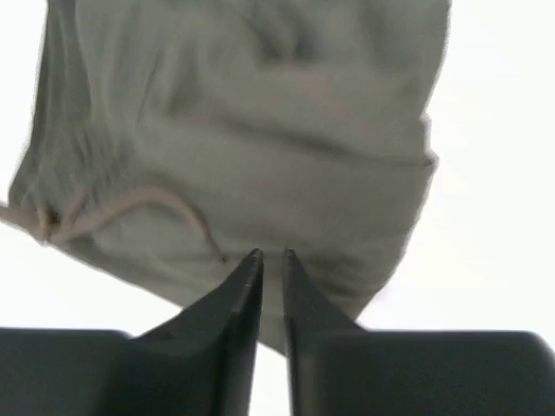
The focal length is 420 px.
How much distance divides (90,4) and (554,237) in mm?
296

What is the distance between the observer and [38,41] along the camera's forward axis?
273 millimetres

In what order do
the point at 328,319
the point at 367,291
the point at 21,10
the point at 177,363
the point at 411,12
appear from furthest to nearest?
the point at 21,10
the point at 367,291
the point at 411,12
the point at 328,319
the point at 177,363

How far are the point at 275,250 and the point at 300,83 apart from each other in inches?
3.65

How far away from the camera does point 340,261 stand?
0.757ft

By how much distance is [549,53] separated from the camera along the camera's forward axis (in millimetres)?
209

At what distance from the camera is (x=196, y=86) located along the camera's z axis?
0.211 m

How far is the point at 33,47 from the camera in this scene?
0.275 m

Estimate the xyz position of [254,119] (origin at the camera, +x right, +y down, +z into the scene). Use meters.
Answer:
(-0.011, -0.044, 0.206)

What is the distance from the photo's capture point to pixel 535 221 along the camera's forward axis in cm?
23.3

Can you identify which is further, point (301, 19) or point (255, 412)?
point (255, 412)

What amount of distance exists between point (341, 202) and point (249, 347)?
122mm

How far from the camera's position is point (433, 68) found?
0.700ft

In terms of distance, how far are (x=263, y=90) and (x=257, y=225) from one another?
7.2 cm

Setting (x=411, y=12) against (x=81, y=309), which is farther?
(x=81, y=309)

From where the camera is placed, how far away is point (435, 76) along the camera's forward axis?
0.714ft

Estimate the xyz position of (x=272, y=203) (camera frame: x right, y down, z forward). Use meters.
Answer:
(-0.003, -0.002, 0.219)

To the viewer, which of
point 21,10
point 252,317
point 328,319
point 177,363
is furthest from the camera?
point 21,10

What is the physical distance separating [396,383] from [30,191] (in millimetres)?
322

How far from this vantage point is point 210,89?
0.209 meters

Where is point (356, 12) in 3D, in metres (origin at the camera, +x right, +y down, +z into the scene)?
(0.040, -0.099, 0.209)
